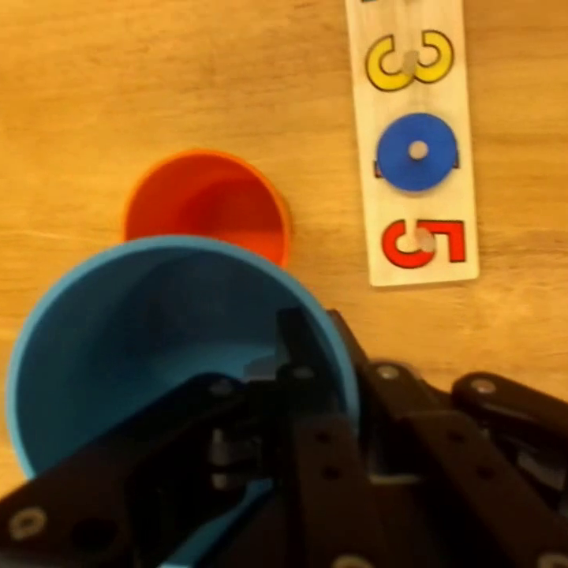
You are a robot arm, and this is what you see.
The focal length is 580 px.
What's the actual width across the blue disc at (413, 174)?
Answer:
3.8cm
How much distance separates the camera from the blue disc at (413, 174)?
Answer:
29.1cm
